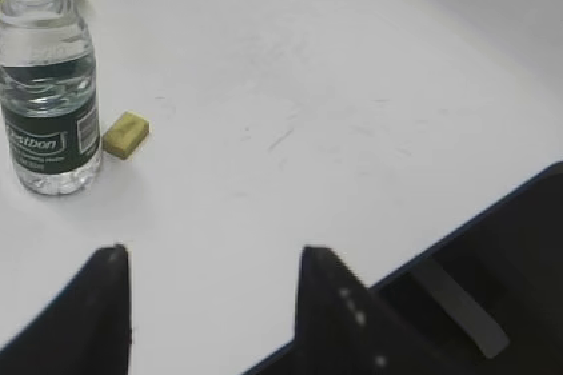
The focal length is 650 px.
do i go right to grab the yellowish eraser? Write 1 for yes and 0 for no.
0
left/right distance from the fingertips to the bottle
Report lengths in millimetres.
The horizontal offset in the image from the tool tip to the bottle is 87 mm left.
How far in front of the end effector tip, along its axis, is the yellowish eraser, in millimetres?
The approach-axis offset between the TCP and the yellowish eraser is 325 mm.
Is the bottle still farther away than 110 mm along the line the tool tip is pointing? Write 1 for yes and 0 for no.
1
